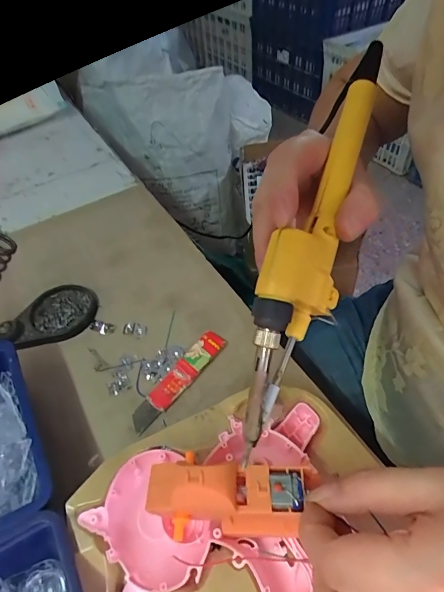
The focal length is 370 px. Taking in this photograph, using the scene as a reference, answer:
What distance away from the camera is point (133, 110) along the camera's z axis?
25.76 inches

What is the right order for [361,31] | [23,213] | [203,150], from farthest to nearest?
[361,31]
[203,150]
[23,213]

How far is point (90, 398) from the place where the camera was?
32.5 centimetres

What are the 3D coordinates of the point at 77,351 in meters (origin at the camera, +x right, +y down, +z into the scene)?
(-0.138, 0.052, 0.354)

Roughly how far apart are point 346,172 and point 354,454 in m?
0.18

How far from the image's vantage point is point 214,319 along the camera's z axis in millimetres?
361

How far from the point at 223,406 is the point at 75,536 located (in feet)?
0.37

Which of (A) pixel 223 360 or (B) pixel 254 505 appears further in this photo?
(A) pixel 223 360

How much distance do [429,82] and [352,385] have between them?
282 millimetres

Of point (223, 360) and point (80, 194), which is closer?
point (223, 360)

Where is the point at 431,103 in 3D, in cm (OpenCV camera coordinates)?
(14.1, -13.0, 25.0)

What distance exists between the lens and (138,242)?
446 mm

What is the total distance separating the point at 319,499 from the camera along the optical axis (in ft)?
0.57

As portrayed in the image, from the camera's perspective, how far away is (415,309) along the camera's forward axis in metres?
0.33

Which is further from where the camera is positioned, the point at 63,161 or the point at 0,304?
the point at 63,161

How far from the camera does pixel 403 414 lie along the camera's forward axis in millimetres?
331

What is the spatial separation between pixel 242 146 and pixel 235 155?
0.04m

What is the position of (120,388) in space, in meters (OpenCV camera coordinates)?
(-0.089, 0.081, 0.325)

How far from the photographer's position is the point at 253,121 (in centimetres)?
81.1

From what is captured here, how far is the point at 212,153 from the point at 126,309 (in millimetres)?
516

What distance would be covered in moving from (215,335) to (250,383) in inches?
2.11

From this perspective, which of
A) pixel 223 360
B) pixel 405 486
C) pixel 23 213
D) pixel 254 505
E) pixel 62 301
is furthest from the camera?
pixel 23 213

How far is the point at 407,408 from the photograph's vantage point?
324 mm
